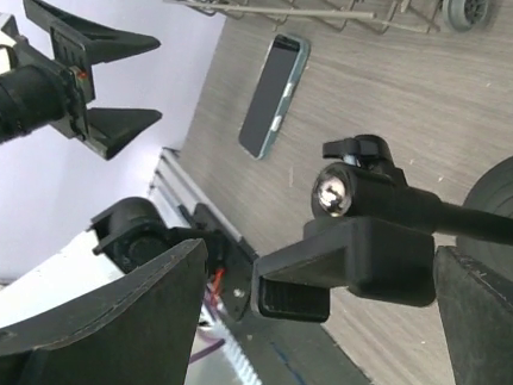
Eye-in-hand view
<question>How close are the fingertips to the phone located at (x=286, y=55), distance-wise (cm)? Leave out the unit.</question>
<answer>43.6</answer>
